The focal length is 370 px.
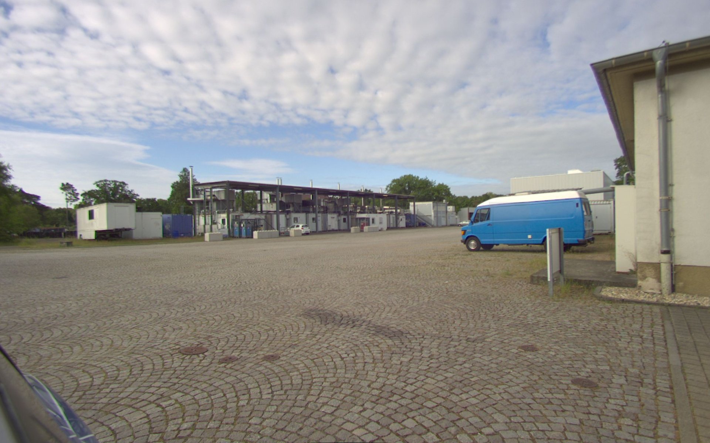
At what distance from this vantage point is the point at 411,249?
20.2 m

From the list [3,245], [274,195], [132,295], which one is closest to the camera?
[132,295]

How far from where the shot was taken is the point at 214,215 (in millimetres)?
48730

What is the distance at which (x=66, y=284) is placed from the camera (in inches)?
494

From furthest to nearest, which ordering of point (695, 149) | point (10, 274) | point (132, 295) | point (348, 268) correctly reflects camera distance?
point (10, 274), point (348, 268), point (132, 295), point (695, 149)

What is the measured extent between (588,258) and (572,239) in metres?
2.72

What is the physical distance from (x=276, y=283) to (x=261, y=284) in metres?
0.47

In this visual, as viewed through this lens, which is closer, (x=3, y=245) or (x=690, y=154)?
(x=690, y=154)

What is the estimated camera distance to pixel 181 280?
1191 cm

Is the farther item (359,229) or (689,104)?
(359,229)

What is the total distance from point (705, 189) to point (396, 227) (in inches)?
2735

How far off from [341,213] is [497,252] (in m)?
50.0

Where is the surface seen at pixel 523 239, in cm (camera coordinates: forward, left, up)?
(1548, -729, -77)

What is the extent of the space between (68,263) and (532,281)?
2246cm

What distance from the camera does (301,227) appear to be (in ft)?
165

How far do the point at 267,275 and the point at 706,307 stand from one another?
10418 millimetres

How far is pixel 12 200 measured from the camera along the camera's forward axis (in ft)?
168

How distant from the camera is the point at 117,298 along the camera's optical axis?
28.9 feet

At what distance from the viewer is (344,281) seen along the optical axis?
32.9 feet

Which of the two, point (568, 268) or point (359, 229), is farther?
point (359, 229)

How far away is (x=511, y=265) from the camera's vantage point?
39.0 ft

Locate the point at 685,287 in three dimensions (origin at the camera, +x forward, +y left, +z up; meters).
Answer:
(6.45, -5.87, -1.14)

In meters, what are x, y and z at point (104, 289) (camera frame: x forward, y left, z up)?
(10.53, 6.99, -1.92)
